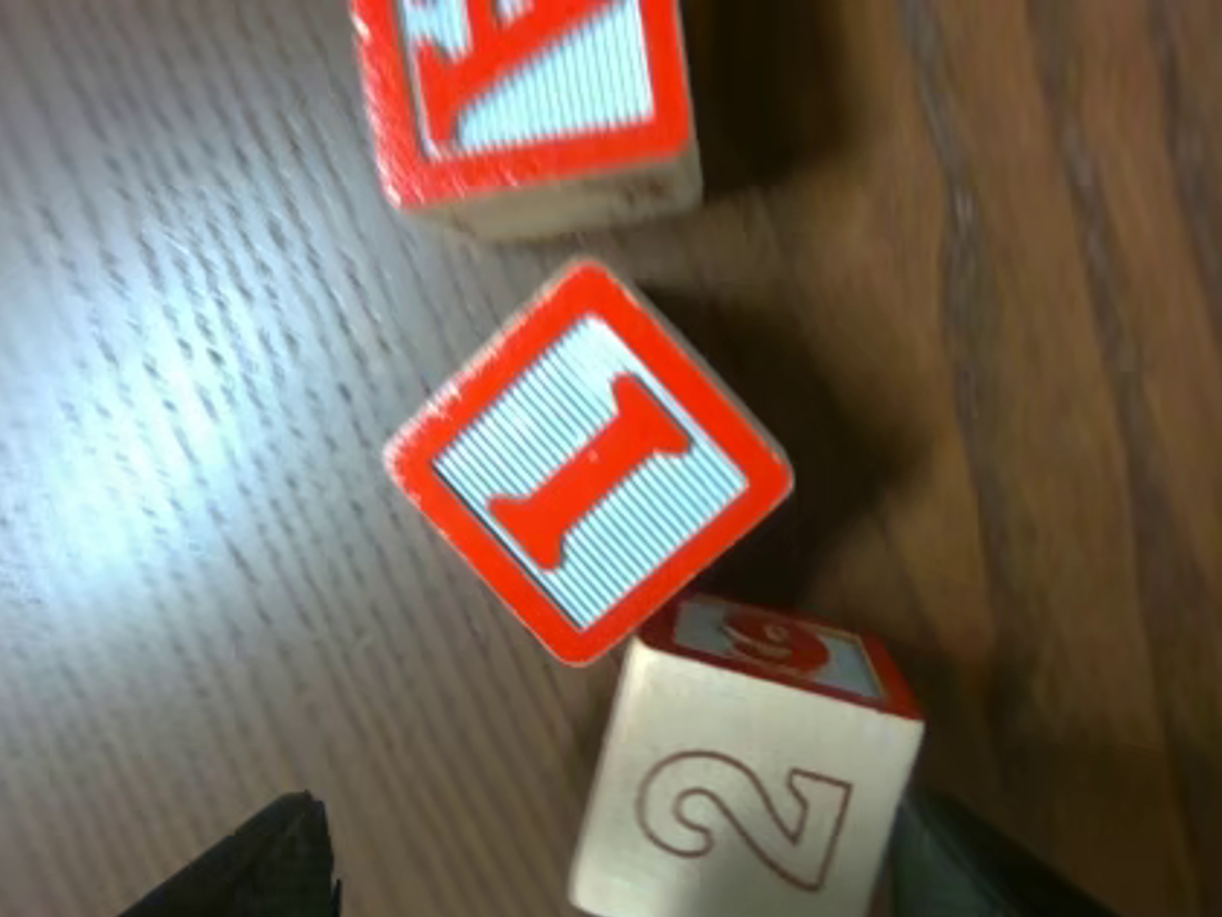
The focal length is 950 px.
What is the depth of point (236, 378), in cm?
12.7
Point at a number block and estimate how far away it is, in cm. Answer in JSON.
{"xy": [526, 91], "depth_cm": 8.7}
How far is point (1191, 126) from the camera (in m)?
0.11
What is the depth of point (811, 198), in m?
0.11
